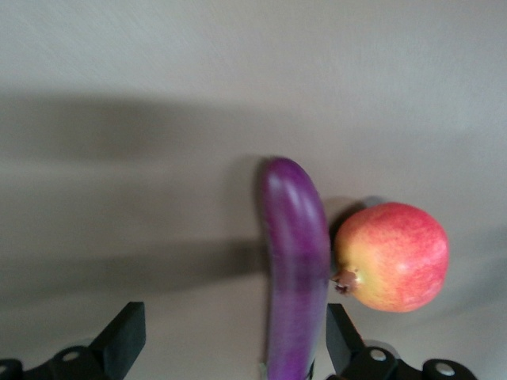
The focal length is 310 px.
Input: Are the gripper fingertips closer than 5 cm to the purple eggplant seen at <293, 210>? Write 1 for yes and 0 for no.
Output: 0
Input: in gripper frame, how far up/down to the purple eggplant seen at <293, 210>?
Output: 5.0 cm up
